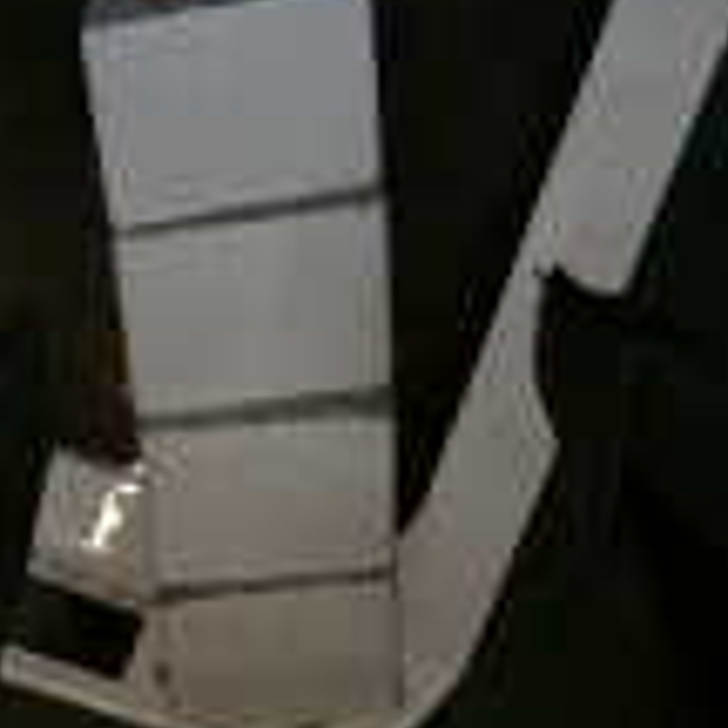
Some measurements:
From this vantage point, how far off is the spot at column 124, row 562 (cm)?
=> 20.2
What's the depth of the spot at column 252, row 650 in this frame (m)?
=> 0.163
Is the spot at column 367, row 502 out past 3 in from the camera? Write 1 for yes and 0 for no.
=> 1
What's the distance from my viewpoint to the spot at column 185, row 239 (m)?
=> 0.136
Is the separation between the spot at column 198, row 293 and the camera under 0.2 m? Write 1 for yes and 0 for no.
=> 1
